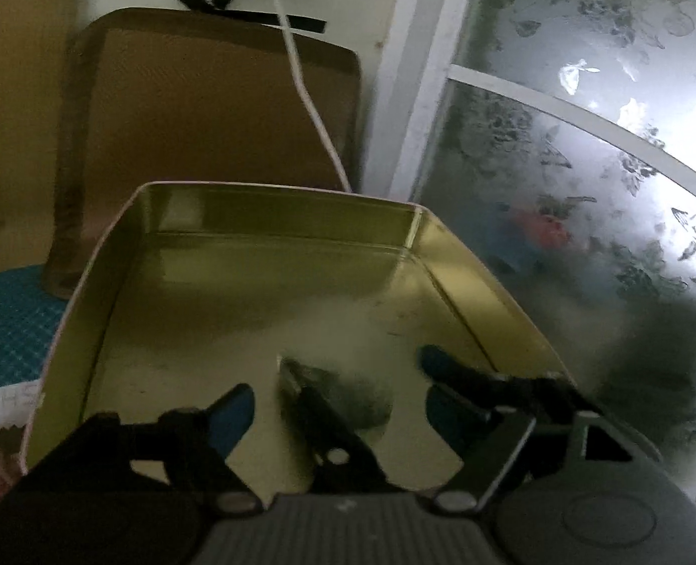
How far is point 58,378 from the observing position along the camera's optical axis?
0.431 feet

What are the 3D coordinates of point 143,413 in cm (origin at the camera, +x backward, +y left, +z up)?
(-18.0, 11.7, -7.4)

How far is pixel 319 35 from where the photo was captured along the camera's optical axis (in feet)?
1.242

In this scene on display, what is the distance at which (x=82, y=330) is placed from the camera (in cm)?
17.0

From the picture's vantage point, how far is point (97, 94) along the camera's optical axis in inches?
10.20

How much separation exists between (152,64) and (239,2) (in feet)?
0.379

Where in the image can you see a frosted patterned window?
[610, 185]

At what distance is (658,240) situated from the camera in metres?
0.265

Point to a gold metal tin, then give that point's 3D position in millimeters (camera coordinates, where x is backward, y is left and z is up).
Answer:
(217, 240), at (-343, 125, 42)

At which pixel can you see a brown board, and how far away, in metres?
(217,110), 0.335 metres

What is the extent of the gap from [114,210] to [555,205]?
469 millimetres

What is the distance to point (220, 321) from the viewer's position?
26.3 cm

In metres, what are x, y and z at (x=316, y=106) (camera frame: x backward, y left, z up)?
(-0.394, 0.036, 0.203)

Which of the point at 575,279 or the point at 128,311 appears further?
the point at 575,279

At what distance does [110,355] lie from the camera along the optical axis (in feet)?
0.669

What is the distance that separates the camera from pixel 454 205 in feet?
1.534

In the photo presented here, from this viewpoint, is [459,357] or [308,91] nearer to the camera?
[459,357]

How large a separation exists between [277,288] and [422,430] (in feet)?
0.547

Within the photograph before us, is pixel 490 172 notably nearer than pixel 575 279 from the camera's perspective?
No

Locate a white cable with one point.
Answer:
(299,83)

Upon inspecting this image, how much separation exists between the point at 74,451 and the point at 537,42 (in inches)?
19.13
